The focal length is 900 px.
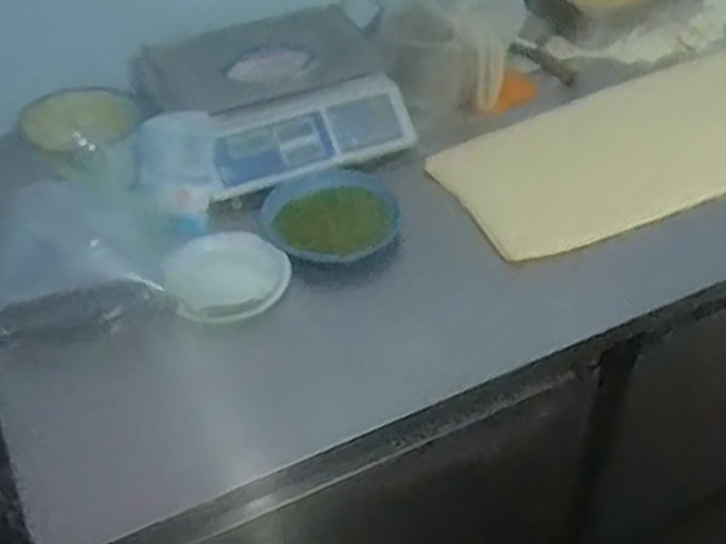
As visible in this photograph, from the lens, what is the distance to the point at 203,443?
1.212 m

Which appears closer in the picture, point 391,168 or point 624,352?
point 624,352

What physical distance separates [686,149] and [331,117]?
0.567m

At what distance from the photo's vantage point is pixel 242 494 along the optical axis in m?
1.047

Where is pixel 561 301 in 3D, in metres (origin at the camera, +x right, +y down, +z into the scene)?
(0.260, 0.039, 1.162)

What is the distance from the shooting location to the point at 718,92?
1.510 meters

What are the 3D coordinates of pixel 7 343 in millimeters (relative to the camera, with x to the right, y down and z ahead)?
(-438, 88, 1150)

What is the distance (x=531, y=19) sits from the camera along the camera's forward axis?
157.7cm

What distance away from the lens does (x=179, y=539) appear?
102.9 centimetres

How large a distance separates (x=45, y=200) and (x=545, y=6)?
94.9cm

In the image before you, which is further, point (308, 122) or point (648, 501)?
point (648, 501)

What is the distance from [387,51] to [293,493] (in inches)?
28.07

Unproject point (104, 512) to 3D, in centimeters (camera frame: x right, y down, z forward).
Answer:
(-34.2, 31.9, 122.2)

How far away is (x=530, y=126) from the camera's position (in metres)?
1.450

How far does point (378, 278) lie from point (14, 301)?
456mm

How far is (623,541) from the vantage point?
1.695m

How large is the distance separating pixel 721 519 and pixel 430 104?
3.935 feet

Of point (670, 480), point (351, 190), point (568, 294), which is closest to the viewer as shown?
point (568, 294)

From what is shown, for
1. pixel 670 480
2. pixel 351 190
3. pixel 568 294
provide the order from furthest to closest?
pixel 670 480 > pixel 351 190 > pixel 568 294

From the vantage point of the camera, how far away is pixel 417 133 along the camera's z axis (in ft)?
4.692

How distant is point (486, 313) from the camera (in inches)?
46.44

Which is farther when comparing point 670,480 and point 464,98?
point 670,480

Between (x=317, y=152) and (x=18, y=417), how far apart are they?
0.543m
